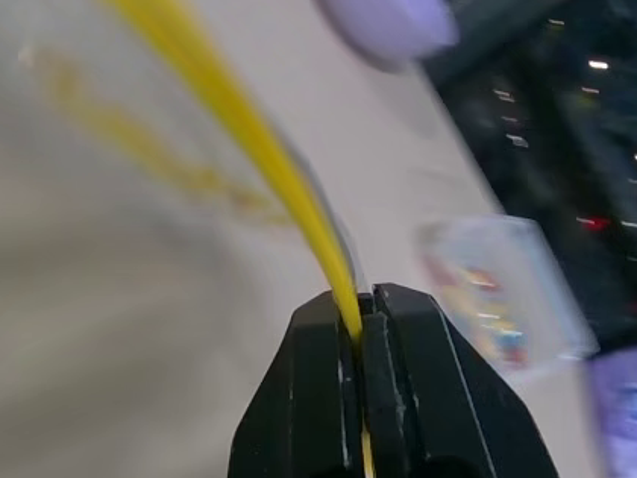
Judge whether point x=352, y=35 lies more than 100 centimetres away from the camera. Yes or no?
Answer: no
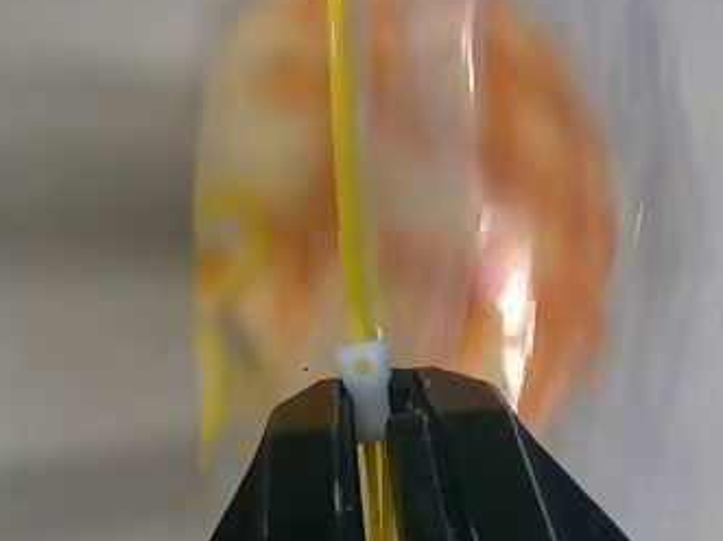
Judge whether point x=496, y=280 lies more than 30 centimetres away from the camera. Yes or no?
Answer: no
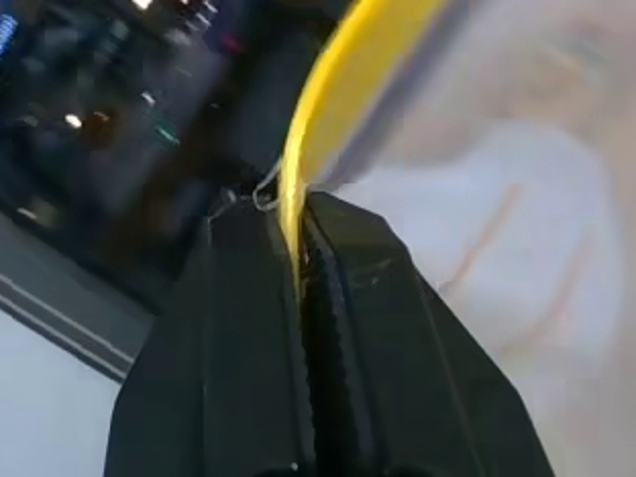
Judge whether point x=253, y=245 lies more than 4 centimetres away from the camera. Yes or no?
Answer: yes
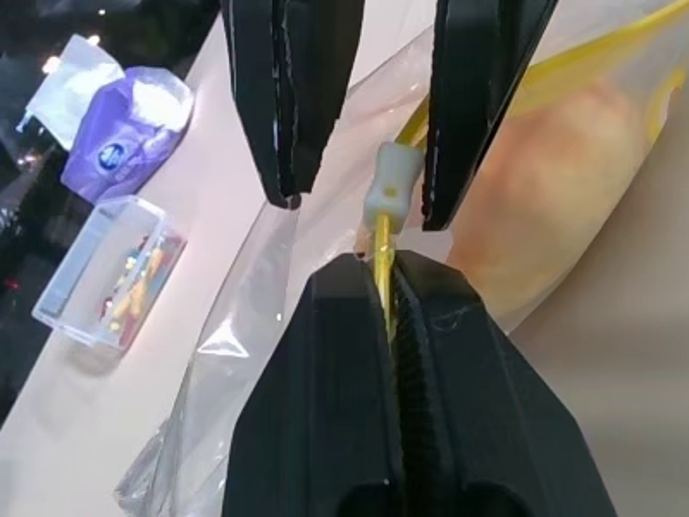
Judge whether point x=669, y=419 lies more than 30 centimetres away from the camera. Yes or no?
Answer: no
